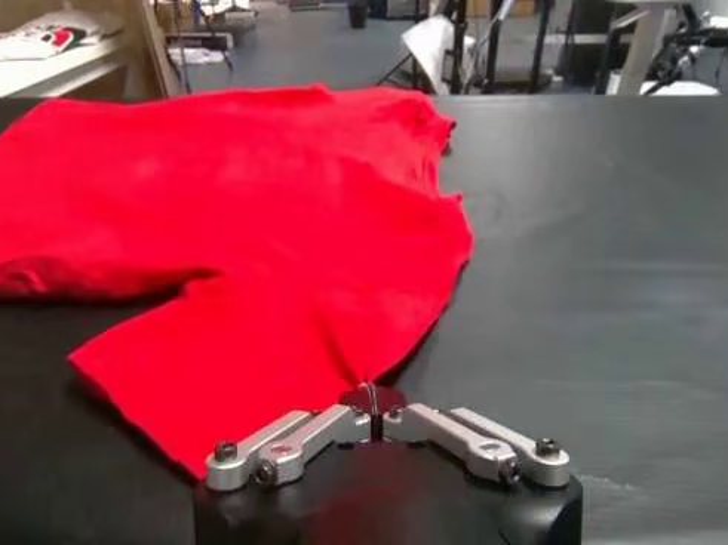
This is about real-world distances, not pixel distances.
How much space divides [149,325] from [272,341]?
0.241 feet

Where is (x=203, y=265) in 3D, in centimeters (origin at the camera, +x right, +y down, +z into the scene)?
(-10.5, -0.4, 31.7)

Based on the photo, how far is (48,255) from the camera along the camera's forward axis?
1.007 ft

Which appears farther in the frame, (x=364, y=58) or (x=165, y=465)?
(x=364, y=58)

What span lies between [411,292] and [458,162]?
0.21 meters

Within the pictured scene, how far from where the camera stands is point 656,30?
1.44 metres

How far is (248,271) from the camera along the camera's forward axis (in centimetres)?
31.4

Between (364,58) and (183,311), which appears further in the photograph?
(364,58)

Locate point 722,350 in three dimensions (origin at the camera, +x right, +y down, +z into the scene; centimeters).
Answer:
(19.2, 4.2, 26.5)

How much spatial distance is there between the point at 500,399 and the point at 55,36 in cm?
116.6

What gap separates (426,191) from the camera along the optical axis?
1.309ft

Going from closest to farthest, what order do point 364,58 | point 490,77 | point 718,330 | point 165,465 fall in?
point 165,465, point 718,330, point 490,77, point 364,58

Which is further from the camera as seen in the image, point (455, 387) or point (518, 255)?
point (518, 255)

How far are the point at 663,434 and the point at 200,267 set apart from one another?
271 millimetres

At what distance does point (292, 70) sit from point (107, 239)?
410.1cm

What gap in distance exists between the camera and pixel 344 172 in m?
0.42

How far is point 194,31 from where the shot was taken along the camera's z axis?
4.83 metres

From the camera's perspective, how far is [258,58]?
4.44 meters

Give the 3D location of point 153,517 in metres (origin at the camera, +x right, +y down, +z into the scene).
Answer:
(-0.087, 0.101, 0.195)

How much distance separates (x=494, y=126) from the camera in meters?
0.54

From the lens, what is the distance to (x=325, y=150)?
1.512ft

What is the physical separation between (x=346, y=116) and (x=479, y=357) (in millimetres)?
354

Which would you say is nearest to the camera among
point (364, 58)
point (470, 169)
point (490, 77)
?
point (470, 169)
